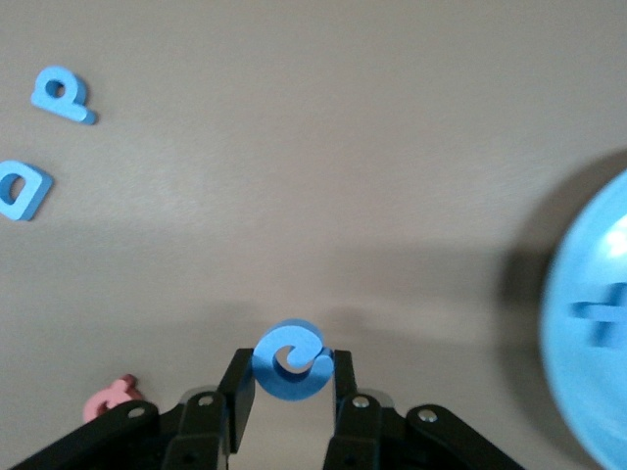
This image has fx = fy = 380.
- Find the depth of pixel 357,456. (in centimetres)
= 8.6
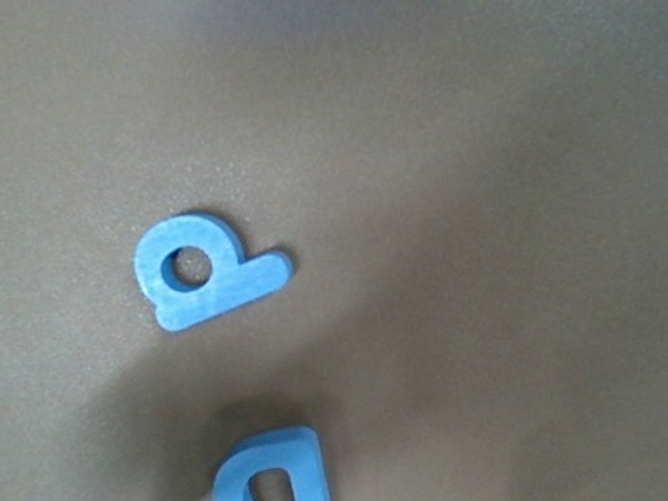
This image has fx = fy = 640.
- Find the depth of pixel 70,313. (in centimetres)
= 15.8
